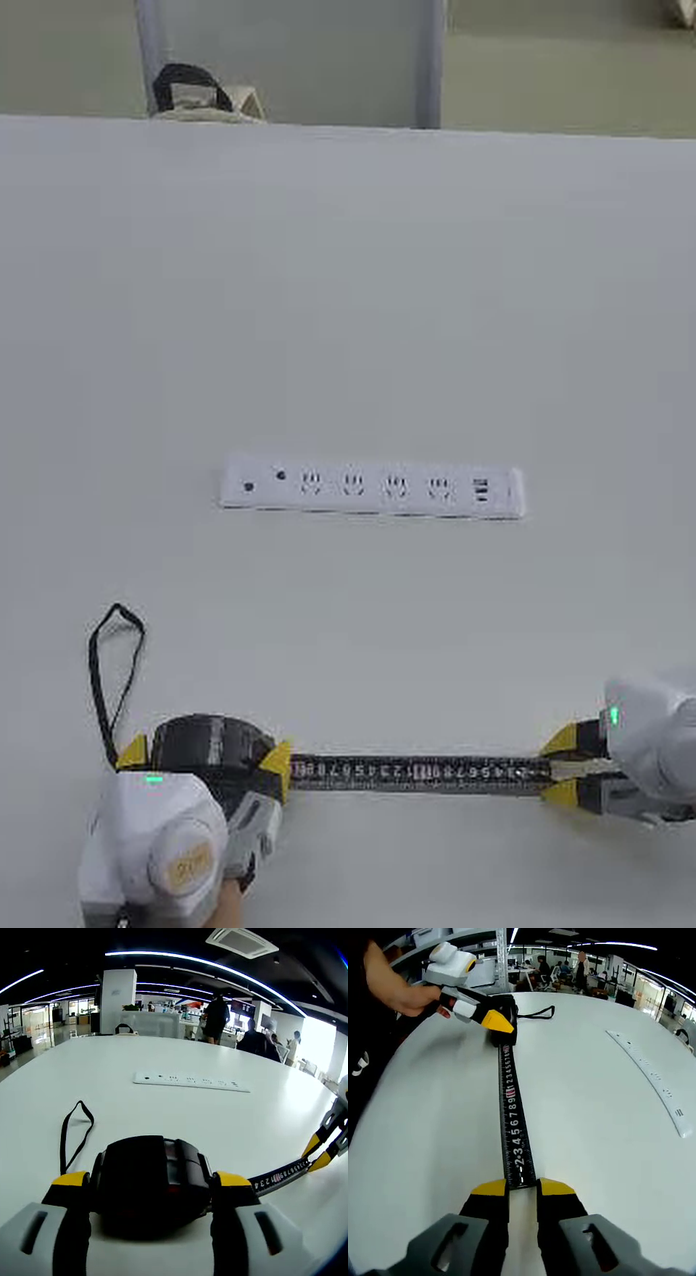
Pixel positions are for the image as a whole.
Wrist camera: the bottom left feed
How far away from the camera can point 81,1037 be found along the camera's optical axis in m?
0.71

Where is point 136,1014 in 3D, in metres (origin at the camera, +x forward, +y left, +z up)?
(0.852, 0.228, 0.574)

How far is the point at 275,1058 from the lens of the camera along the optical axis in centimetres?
117.6

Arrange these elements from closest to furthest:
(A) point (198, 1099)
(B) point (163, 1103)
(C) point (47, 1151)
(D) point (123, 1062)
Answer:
(C) point (47, 1151) < (B) point (163, 1103) < (A) point (198, 1099) < (D) point (123, 1062)

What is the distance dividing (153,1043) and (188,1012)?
5.29 m

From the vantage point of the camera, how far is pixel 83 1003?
4205mm

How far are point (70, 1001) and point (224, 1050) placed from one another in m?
6.51

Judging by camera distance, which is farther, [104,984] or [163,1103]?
[104,984]

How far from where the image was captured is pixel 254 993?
403.8cm

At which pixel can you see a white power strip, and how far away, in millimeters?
[191,1081], 359 millimeters

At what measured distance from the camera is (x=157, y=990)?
4982 mm

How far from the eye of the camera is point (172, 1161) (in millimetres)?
80

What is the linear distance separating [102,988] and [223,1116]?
5.61 m

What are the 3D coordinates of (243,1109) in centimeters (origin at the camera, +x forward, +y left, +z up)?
(29.6, -14.7, -1.4)

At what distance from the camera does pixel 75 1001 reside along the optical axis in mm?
4074

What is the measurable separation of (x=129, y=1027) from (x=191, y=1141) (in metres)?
0.82

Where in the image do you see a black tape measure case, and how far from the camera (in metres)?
[149, 1182], 0.068 metres

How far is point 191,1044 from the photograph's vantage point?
744mm

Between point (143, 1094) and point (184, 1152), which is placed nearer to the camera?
point (184, 1152)
